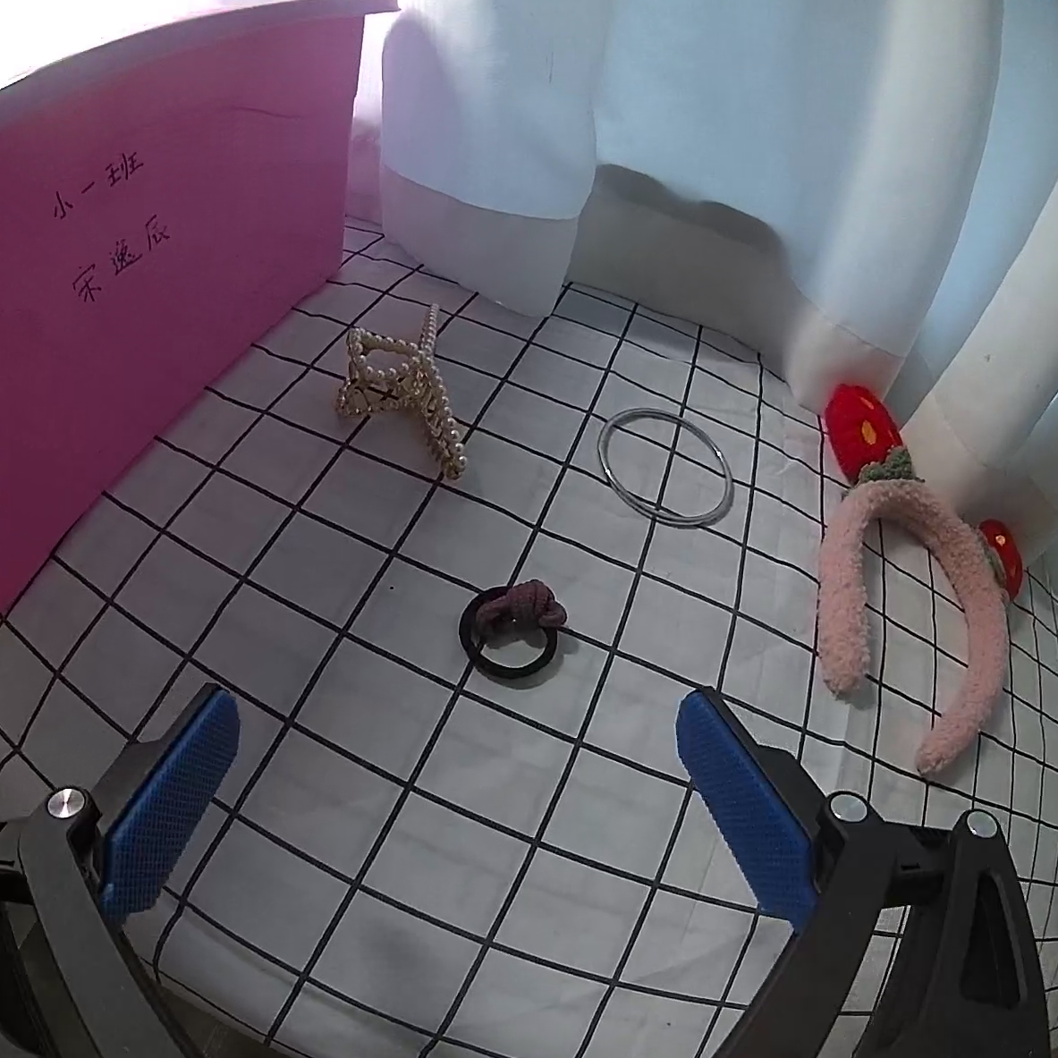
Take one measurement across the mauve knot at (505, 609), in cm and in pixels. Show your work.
True size ≈ 3.0 cm
Edges: (476, 615), (557, 601)
Size in pixels = √((557 − 476)² + (615 − 601)²) = 82 px
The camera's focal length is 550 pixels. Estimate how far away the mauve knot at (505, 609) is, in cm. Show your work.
Depth = focal length × true size / size in pixels = 550 × 3.0 / 82 = 20.1 cm
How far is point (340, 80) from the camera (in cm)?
19.9
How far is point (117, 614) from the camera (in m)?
0.192
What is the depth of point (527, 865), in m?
0.159
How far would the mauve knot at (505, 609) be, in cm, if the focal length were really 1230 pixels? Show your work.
Depth = focal length × true size / size in pixels = 1230 × 3.0 / 82 = 45.0 cm
